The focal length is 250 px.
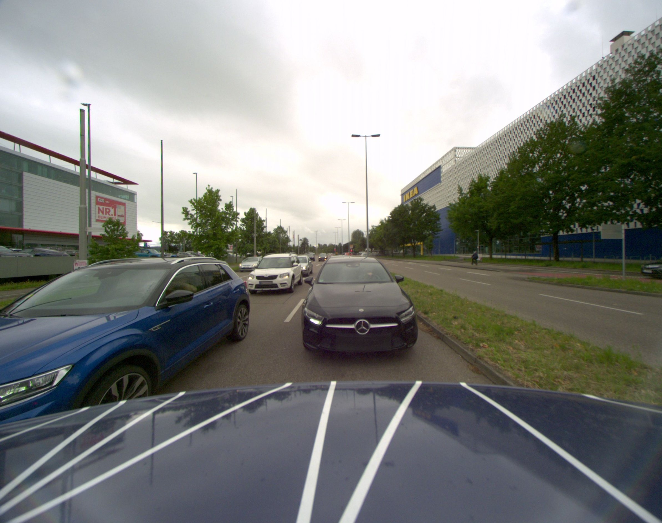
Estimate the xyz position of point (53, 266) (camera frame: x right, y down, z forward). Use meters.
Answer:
(-19.72, 0.35, 18.11)

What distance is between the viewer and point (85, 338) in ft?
7.21

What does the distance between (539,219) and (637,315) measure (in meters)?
27.1

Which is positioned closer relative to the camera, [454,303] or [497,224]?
[454,303]

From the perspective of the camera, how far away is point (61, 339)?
2.19m

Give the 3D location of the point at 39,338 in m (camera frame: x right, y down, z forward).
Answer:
(-2.56, 0.67, 2.25)

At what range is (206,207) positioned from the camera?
30940 mm

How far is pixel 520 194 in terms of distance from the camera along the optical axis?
2718cm

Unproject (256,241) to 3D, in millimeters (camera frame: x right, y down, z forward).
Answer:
(-13448, -3606, 45417)

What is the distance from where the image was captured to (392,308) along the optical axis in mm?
3823

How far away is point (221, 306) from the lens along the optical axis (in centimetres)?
397

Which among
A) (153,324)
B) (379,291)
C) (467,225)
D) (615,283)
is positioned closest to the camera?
(153,324)

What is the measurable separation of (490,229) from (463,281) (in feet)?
99.9

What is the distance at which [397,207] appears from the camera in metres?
72.4

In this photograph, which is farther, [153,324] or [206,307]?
[206,307]

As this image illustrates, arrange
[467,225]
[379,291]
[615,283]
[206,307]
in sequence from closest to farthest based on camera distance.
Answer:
[206,307] → [379,291] → [615,283] → [467,225]

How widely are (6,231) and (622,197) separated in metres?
101

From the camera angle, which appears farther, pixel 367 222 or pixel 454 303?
pixel 367 222

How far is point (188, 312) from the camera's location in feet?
10.5

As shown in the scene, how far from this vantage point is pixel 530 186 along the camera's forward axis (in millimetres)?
30863

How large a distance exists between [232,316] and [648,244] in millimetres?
48412

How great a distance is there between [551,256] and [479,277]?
1109 inches

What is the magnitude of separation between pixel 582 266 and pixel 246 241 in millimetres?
45344
